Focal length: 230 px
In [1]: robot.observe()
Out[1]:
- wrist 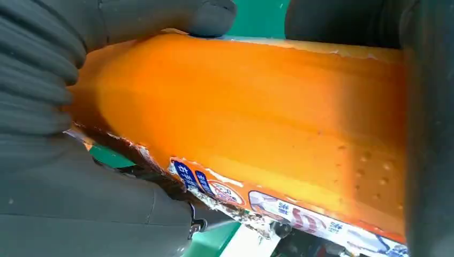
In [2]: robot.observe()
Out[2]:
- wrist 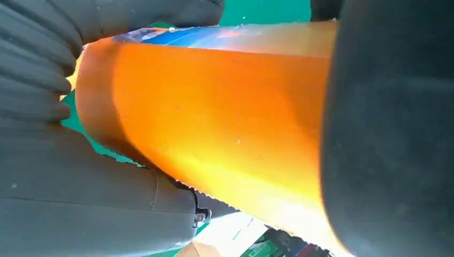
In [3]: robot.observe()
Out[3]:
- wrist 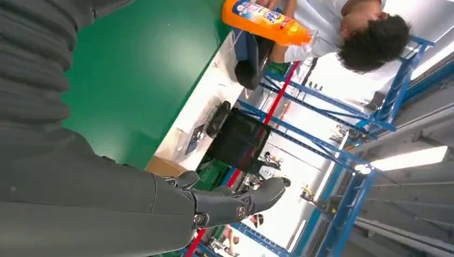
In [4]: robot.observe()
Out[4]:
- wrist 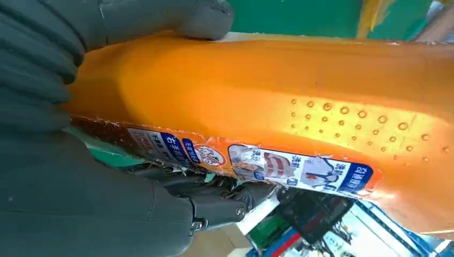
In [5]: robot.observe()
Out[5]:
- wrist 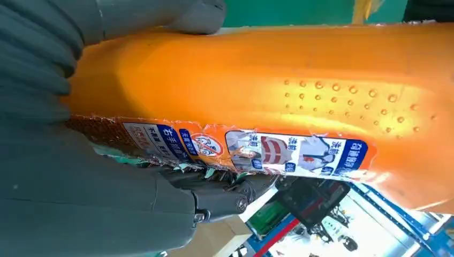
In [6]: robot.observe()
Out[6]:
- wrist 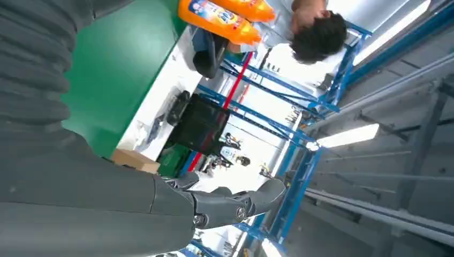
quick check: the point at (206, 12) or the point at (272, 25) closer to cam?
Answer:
The point at (206, 12)
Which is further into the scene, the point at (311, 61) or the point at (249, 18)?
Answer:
The point at (311, 61)
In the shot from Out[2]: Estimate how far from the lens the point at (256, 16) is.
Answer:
0.332 meters
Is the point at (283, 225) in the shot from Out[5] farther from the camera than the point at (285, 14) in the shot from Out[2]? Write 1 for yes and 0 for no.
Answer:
1
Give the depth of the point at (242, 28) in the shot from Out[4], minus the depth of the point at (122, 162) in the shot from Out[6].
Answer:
-0.483 meters
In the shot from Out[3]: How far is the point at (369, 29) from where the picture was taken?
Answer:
0.875 meters
